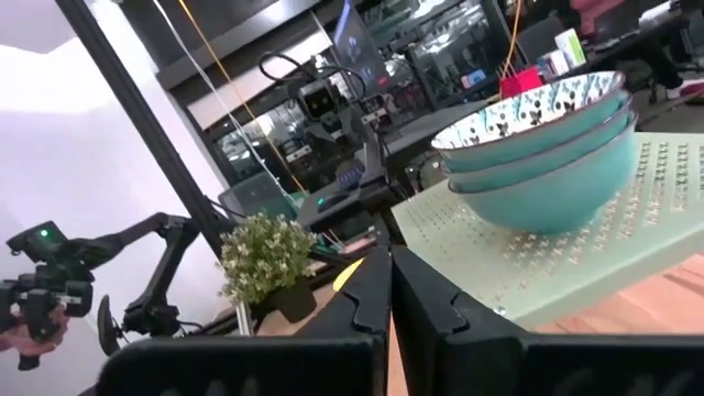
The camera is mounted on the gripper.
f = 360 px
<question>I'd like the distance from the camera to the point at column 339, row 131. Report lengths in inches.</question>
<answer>21.7 inches</answer>
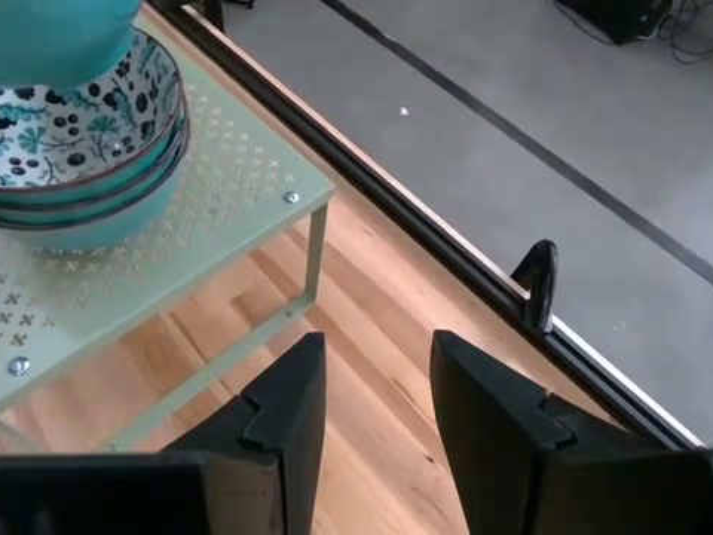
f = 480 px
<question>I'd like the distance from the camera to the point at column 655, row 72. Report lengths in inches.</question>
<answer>96.5 inches</answer>
